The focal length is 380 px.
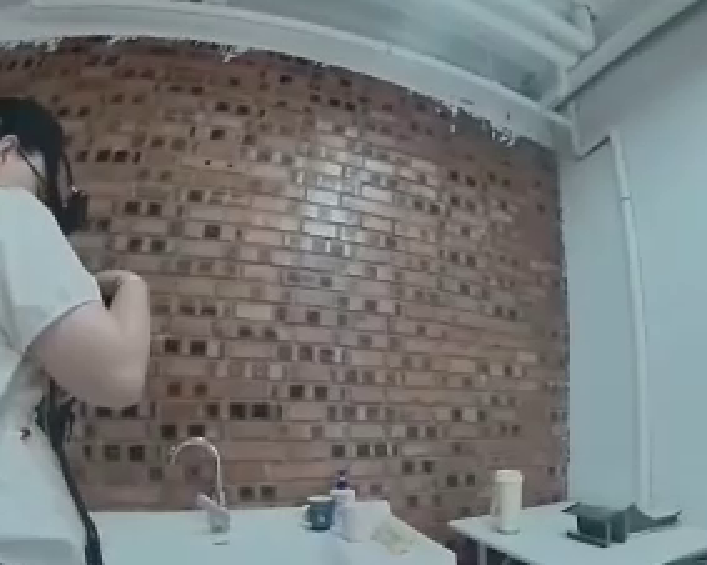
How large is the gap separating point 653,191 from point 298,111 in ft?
4.432

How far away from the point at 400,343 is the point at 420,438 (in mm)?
335

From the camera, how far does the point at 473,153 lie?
1.655m

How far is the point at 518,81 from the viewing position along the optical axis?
214.3cm

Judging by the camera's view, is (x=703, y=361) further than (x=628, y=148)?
No

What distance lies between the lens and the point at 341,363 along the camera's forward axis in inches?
47.93

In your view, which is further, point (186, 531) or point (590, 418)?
point (590, 418)

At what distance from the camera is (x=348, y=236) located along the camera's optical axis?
1.372m

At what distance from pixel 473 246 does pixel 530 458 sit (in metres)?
0.892

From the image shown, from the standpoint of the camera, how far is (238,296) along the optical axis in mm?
1218

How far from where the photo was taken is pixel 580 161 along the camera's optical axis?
165.1 cm

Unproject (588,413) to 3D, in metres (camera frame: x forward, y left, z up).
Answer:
(1.256, -0.935, -0.486)

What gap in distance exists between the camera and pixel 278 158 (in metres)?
1.403

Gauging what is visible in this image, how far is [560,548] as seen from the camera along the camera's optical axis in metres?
0.688

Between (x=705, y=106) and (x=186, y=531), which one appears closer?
(x=186, y=531)

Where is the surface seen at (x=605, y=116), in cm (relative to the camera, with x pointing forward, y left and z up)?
(154.8, -107.4, 85.7)

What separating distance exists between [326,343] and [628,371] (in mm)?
1098

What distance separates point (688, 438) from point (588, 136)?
1.451 m

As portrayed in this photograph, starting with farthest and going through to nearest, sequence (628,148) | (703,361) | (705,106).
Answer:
(628,148), (705,106), (703,361)

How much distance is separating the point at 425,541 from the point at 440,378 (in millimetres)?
622

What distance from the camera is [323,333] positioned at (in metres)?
1.237

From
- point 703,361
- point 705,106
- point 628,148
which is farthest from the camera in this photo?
point 628,148

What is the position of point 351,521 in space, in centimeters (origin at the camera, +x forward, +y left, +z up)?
(85.2, 3.7, -59.7)
